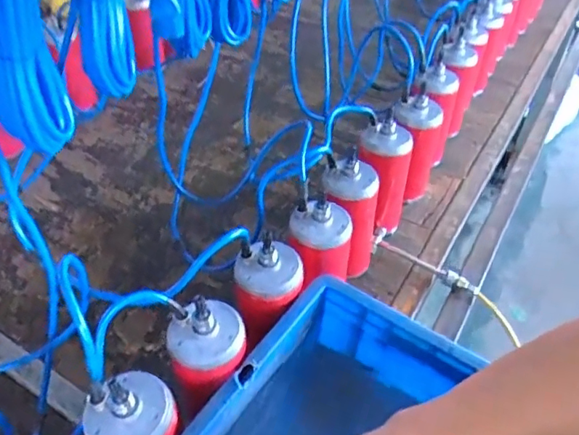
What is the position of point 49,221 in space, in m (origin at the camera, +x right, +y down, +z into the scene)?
(-0.391, 0.007, 0.833)

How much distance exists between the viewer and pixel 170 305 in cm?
48.6

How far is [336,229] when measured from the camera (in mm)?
601

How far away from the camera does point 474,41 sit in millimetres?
1006

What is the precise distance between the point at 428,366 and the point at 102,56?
458 millimetres

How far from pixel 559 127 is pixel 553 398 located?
7.461 ft

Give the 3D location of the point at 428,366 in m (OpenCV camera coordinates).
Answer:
(0.149, 0.160, 0.547)

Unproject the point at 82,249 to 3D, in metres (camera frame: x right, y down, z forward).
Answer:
(-0.323, 0.049, 0.797)

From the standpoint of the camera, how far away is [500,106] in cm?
113.3

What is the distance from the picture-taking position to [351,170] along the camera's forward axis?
2.199ft

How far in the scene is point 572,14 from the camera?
1560mm

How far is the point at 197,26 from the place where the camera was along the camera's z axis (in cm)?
58.1

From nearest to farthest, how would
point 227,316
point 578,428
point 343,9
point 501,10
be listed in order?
point 578,428, point 227,316, point 343,9, point 501,10

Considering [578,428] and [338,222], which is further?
[338,222]

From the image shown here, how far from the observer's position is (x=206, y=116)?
1036 mm

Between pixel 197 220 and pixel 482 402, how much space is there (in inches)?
21.59

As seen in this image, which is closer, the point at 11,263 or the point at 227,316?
the point at 227,316

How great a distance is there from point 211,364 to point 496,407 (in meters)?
0.25

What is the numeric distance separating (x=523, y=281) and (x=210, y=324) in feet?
5.37

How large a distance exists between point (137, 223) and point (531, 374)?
63.9 cm

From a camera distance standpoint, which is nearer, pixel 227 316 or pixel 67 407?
pixel 227 316

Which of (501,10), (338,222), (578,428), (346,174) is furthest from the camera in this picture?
(501,10)

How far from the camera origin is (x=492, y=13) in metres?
1.08
